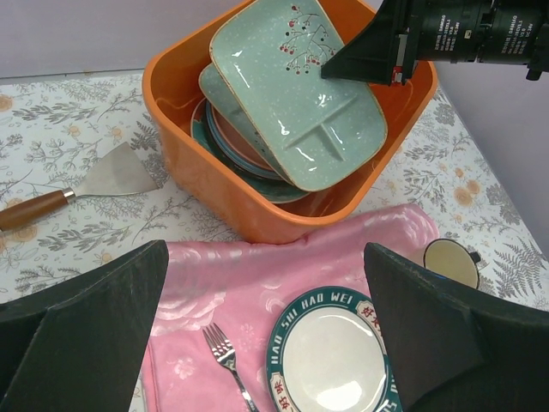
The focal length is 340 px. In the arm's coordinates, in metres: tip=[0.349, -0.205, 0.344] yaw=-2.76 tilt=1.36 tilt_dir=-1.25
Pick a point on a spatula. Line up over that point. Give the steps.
Spatula: pixel (118, 175)
Where the gripper would land: (195, 332)
Error right in the image ≈ -0.130 m
Error up in the image ≈ 0.204 m
Image right, in the arm's axes = (cos(yaw), sin(yaw)) = (cos(-2.76), sin(-2.76)) = (-0.928, -0.372)
Image up, in the arm's axes = (-sin(yaw), cos(yaw)) = (0.372, -0.928)
Move = error right × image right + error up × image up = -0.130 × (-0.928, -0.372) + 0.204 × (0.372, -0.928) = (0.197, -0.141) m
New position = tip + move = (0.349, -0.205) + (0.197, -0.141) = (0.546, -0.346) m
Distance to move = √(0.197² + (-0.141)²) = 0.242 m
Already lined up (within 0.02 m)? 0.242 ≥ 0.02, so no
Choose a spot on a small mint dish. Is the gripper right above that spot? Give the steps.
Small mint dish: pixel (212, 85)
Where the gripper would land: (195, 332)
Error right in the image ≈ -0.021 m (as if seen from straight overhead; perspective puts the point's pixel right of the landing spot)
Error up in the image ≈ 0.291 m
Image right, in the arm's axes = (cos(yaw), sin(yaw)) = (cos(-2.76), sin(-2.76)) = (-0.928, -0.372)
Image up, in the arm's axes = (-sin(yaw), cos(yaw)) = (0.372, -0.928)
Move = error right × image right + error up × image up = -0.021 × (-0.928, -0.372) + 0.291 × (0.372, -0.928) = (0.128, -0.262) m
New position = tip + move = (0.349, -0.205) + (0.128, -0.262) = (0.477, -0.467) m
Distance to move = √(0.128² + (-0.262)²) = 0.292 m
Lined up (within 0.02 m)? 0.292 ≥ 0.02, so no
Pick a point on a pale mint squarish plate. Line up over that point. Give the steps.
Pale mint squarish plate: pixel (322, 128)
Where the gripper would land: (195, 332)
Error right in the image ≈ 0.109 m
Error up in the image ≈ 0.214 m
Image right, in the arm's axes = (cos(yaw), sin(yaw)) = (cos(-2.76), sin(-2.76)) = (-0.928, -0.372)
Image up, in the arm's axes = (-sin(yaw), cos(yaw)) = (0.372, -0.928)
Move = error right × image right + error up × image up = 0.109 × (-0.928, -0.372) + 0.214 × (0.372, -0.928) = (-0.022, -0.239) m
New position = tip + move = (0.349, -0.205) + (-0.022, -0.239) = (0.327, -0.444) m
Distance to move = √((-0.022)² + (-0.239)²) = 0.240 m
Already lined up (within 0.02 m)? 0.240 ≥ 0.02, so no
